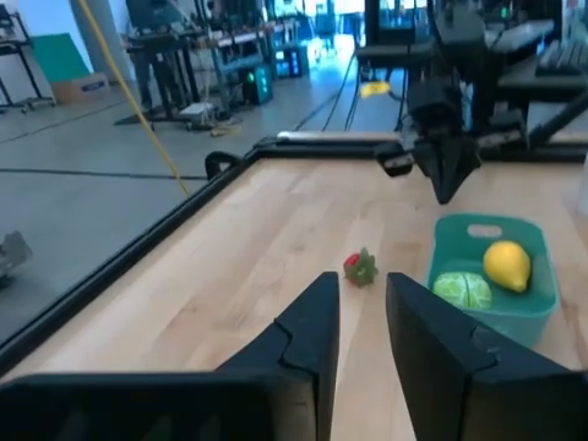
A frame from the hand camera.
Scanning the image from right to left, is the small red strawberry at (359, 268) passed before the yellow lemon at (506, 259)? No.
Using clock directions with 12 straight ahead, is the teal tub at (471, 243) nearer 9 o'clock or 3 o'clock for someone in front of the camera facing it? 9 o'clock.
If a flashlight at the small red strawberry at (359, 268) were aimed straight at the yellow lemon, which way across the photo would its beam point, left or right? Right.
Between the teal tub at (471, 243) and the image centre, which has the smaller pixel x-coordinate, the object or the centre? The centre.
